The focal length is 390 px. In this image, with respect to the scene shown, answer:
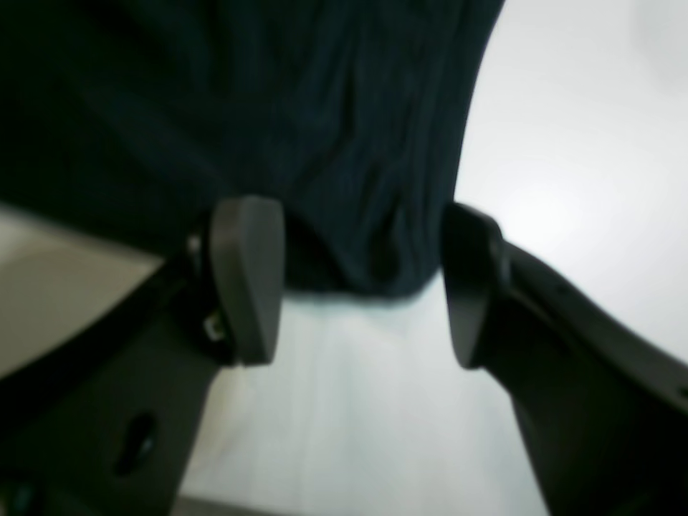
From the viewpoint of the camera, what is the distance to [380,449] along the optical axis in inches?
6.74

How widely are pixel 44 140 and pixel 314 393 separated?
14.0 centimetres

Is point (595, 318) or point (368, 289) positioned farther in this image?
point (368, 289)

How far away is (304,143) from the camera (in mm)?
157

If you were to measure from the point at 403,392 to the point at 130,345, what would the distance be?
13.1 cm

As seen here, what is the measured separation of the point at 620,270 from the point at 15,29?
270mm

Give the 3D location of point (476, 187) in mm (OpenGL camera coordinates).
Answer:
(59, 31, -172)

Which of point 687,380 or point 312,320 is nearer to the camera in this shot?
point 687,380

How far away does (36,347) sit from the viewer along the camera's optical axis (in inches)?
6.03

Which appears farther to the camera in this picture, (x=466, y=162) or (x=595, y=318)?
(x=466, y=162)

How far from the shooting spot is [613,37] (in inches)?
7.05

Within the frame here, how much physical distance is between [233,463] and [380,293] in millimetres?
92

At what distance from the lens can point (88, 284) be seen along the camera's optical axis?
6.12 inches

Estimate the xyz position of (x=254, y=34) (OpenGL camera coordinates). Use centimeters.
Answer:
(-3.5, 8.8, -15.6)

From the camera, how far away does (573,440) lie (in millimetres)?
64

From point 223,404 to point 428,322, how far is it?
9.2cm

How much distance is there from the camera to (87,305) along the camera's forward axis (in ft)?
0.511

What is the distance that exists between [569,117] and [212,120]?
0.517 feet

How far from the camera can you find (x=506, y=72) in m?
0.173

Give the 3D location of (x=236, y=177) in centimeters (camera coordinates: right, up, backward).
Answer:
(-4.2, 3.1, -15.5)

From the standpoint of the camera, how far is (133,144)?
150 mm
